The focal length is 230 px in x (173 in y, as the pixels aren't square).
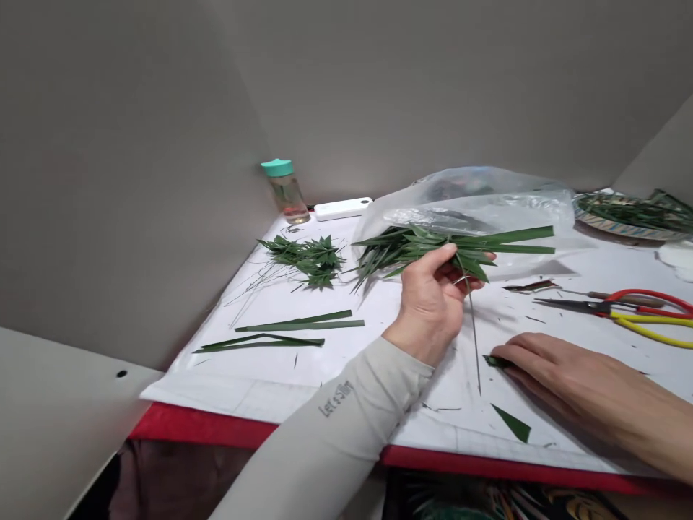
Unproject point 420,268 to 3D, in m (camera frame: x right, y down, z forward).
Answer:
(0.066, 0.010, 0.199)

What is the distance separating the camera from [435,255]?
20.8cm

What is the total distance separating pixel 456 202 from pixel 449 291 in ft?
0.70

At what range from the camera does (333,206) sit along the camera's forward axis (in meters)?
0.57

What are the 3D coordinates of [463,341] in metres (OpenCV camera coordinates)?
(0.138, 0.128, 0.265)

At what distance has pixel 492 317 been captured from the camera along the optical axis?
11.27 inches

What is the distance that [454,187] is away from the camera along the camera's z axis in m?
0.39

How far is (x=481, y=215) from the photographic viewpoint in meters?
0.31

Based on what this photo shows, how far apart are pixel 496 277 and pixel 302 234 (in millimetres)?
392

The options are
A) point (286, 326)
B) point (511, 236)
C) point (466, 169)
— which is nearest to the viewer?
point (511, 236)

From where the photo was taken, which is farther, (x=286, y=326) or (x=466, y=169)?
(x=466, y=169)

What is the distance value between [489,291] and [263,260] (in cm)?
38.3

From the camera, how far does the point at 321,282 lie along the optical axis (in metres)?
0.36

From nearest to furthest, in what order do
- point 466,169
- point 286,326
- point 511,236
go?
point 511,236 < point 286,326 < point 466,169

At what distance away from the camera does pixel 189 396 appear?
0.785 ft

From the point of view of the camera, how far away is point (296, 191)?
1.741ft

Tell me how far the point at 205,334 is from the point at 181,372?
5.8cm

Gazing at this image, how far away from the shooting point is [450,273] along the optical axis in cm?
24.7

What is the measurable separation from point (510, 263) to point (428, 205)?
159 millimetres

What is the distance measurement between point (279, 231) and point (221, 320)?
296 millimetres

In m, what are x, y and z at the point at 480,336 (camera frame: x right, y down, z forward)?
(0.161, 0.122, 0.268)

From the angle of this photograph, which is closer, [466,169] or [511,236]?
[511,236]
